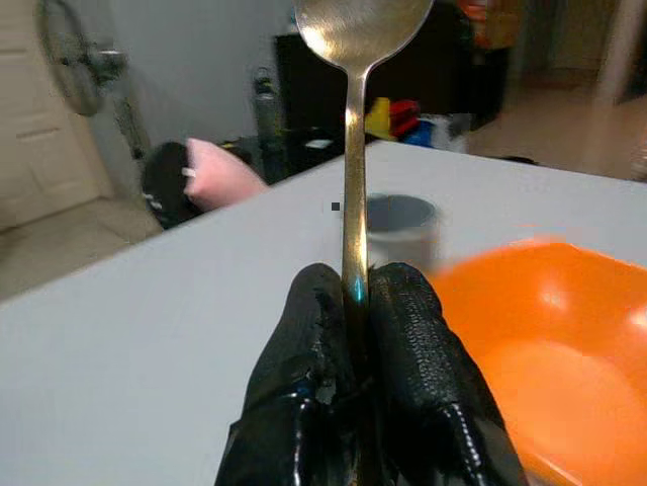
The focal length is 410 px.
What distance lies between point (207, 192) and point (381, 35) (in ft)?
2.403

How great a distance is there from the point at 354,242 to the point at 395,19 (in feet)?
0.255

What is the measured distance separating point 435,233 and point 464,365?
0.269 meters

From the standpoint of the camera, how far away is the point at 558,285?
11.75 inches

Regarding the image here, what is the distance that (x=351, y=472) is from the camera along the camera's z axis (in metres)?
0.065

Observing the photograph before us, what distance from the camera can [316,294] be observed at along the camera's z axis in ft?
0.259

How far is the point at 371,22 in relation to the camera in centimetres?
12.8

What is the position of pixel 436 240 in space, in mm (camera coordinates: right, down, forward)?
(90, 0, 327)

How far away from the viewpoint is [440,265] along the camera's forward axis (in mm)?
388

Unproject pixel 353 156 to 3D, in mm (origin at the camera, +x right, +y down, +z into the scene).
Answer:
(8, -21, 104)

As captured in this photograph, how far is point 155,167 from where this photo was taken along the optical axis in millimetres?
800

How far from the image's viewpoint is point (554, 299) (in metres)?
0.298

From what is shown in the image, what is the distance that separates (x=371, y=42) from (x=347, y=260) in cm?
7.7

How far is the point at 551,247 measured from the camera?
0.306 meters

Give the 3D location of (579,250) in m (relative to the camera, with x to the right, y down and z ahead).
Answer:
(0.186, 0.008, 0.296)

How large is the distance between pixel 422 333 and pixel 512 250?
10.75 inches

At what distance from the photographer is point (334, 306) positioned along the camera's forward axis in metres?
0.077
